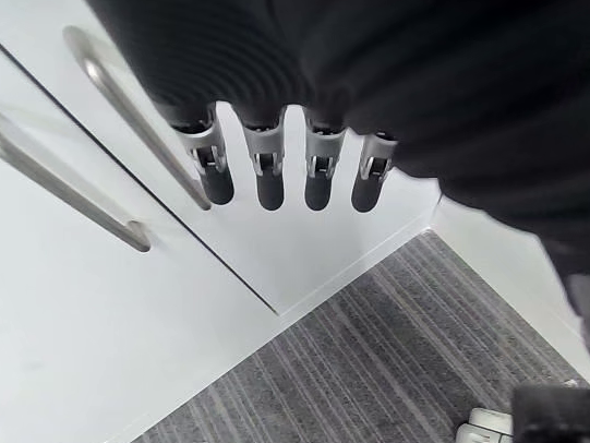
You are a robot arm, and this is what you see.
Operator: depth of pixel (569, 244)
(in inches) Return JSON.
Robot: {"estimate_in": 2.7}
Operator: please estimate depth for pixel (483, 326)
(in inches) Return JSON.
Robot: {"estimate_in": 24.6}
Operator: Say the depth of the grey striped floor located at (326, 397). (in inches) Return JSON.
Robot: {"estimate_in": 25.4}
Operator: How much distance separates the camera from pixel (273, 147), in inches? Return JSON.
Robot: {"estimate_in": 6.1}
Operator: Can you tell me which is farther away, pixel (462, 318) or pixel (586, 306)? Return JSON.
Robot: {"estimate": "pixel (462, 318)"}
